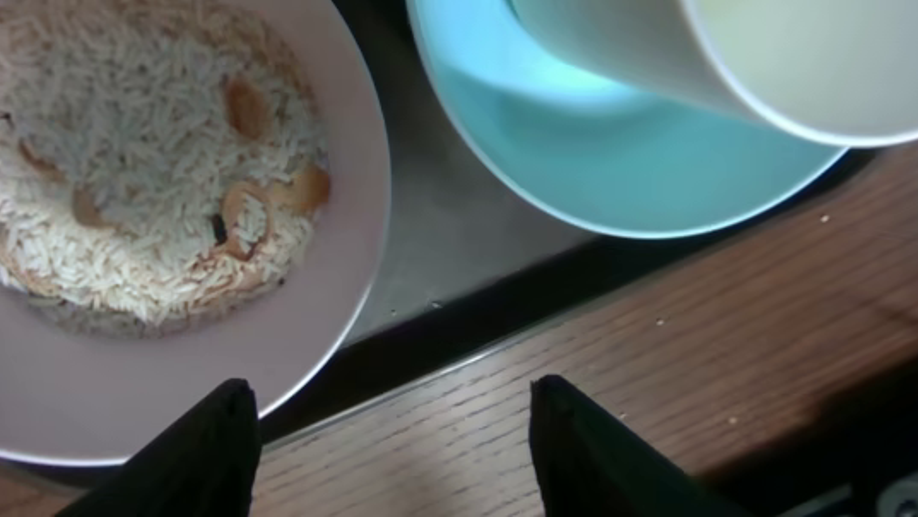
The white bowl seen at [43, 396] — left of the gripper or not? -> Yes.
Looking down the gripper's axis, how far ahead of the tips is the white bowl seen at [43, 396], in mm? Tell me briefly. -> Roughly 25 mm.
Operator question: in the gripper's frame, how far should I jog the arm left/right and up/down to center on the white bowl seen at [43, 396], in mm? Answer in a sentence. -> It's 79 mm to the left and 23 mm down in the gripper's frame.
